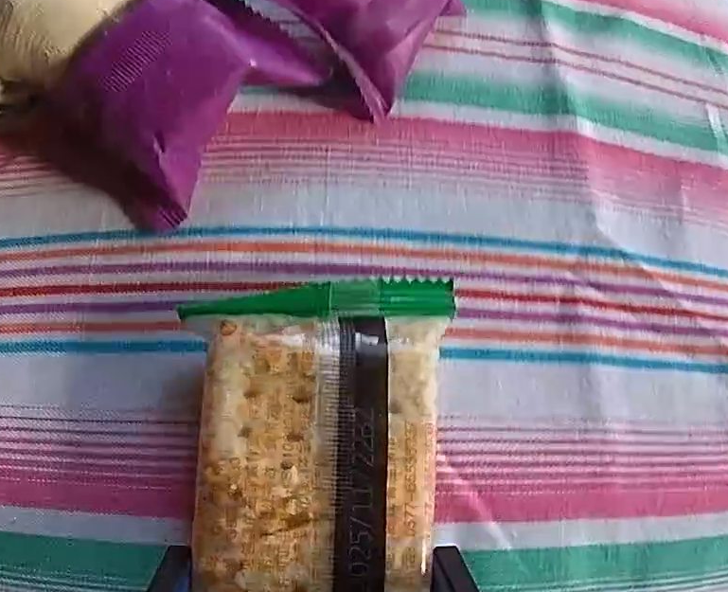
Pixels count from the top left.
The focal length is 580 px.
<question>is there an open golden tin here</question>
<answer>No</answer>
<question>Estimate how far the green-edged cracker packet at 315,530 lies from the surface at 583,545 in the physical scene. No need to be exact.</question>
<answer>Approx. 70 mm</answer>
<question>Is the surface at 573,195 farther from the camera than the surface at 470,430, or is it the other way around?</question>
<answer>The surface at 573,195</answer>
